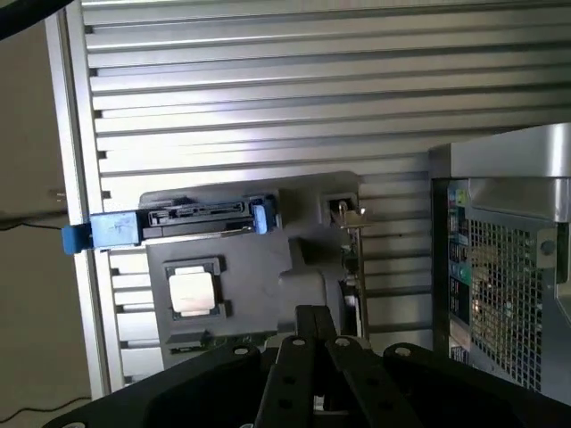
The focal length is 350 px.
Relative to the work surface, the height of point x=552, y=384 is 15.2 cm.
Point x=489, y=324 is 8.5 cm above the work surface.
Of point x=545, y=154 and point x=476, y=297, point x=476, y=297 is lower.
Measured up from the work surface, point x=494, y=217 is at 9.2 cm.
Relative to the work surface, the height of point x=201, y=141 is 0.0 cm.
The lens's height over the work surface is 35.6 cm.
